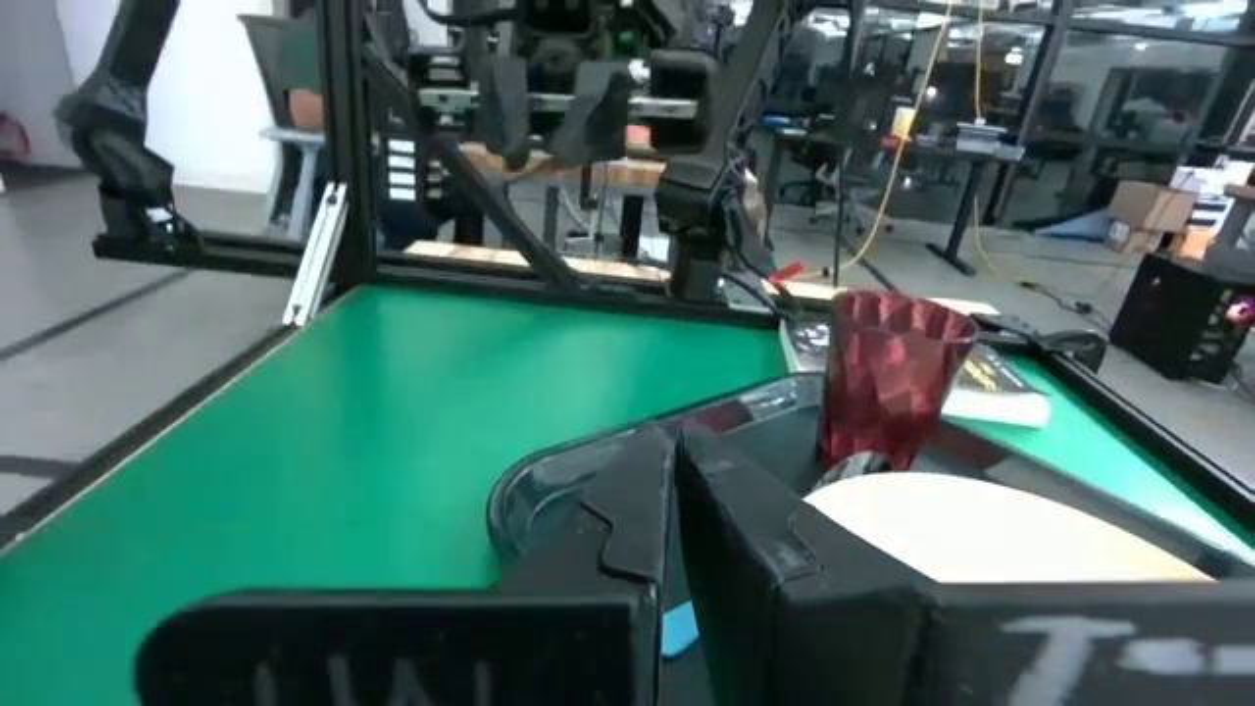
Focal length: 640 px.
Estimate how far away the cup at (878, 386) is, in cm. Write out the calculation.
Real size ≈ 7.1 cm
Edge pixels: (826, 380), (948, 395)
Apparent size = √((948 − 826)² + (395 − 380)²) = 123 px
Depth = focal length × real size / apparent size = 640 × 7.1 / 123 = 36.9 cm
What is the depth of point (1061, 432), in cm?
50.3
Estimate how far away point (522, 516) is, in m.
0.35
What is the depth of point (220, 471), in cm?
37.3
